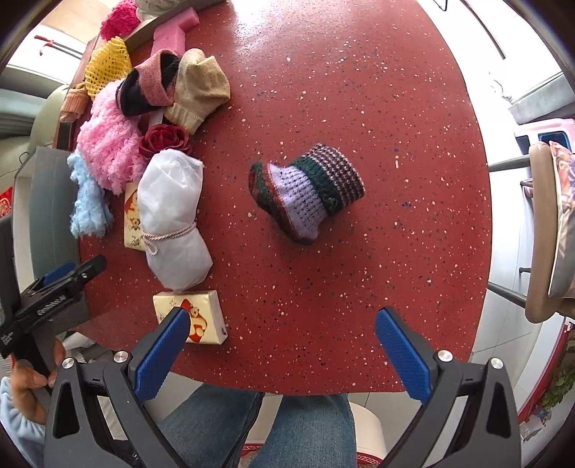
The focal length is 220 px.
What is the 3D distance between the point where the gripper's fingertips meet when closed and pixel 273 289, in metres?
0.07

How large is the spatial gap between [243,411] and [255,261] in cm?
29.4

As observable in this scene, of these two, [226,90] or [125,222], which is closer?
[226,90]

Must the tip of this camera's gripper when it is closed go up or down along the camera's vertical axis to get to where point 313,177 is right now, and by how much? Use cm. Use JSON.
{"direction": "up", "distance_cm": 8.0}

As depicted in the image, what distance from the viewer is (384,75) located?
15.7 centimetres

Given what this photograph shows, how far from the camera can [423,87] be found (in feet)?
0.50

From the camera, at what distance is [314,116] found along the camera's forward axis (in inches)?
6.92

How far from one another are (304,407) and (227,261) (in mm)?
246

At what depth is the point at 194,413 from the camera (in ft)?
0.83

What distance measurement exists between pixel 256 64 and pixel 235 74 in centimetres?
2.5

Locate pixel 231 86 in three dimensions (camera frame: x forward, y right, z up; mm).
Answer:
(182, -52, 165)

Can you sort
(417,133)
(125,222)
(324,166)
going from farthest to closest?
(125,222) > (417,133) > (324,166)

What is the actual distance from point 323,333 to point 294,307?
39 millimetres

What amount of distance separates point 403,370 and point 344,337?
12.8cm

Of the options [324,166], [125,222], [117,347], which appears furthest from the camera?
[117,347]

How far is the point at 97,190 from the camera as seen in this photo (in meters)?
0.19

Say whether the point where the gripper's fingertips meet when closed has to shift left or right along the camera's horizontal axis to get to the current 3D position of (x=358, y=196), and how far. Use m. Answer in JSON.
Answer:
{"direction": "right", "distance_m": 0.054}

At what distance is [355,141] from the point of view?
17.3 centimetres

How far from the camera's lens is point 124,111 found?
14.8cm

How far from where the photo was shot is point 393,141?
0.17 m

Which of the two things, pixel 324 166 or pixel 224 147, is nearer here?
pixel 324 166

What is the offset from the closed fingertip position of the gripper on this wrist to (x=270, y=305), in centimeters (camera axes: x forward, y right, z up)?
(7.2, -1.1, -1.9)

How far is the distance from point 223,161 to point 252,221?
6.5cm

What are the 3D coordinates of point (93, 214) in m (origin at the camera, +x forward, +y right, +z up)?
(0.188, -0.222, 0.037)

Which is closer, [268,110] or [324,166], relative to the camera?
[324,166]

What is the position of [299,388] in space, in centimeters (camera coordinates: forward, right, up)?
(20.8, 2.0, -15.9)

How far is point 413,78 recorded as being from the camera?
0.15 m
